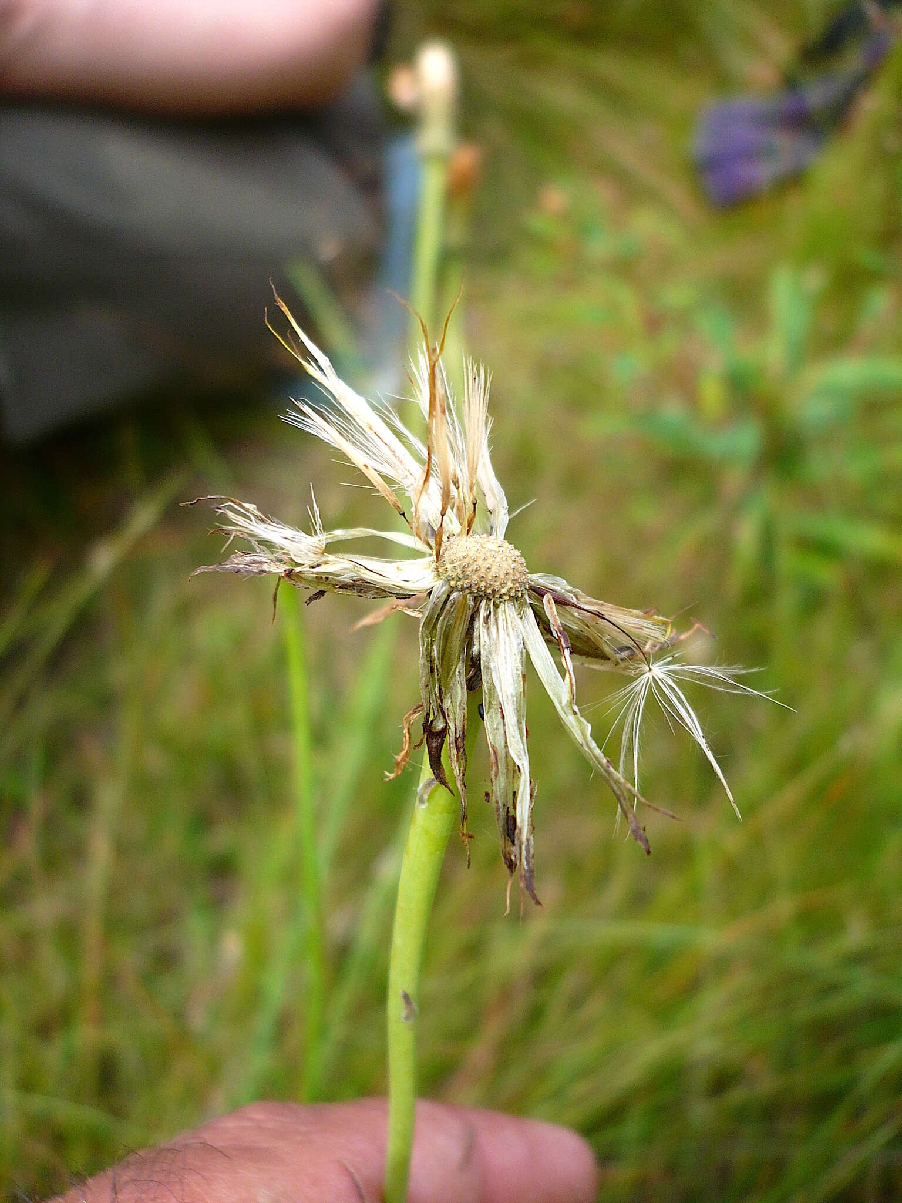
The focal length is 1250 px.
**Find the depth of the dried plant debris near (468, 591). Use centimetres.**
12.5 cm or so.

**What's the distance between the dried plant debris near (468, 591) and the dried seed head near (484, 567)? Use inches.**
My estimate is 0.1 in.

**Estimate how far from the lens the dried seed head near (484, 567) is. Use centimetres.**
The camera is 12.5 cm from the dried seed head near (484, 567).

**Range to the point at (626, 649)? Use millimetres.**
It's about 135 mm away.

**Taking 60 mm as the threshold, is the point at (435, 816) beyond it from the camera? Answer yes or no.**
yes

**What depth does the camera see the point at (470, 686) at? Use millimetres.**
I'd estimate 127 mm.

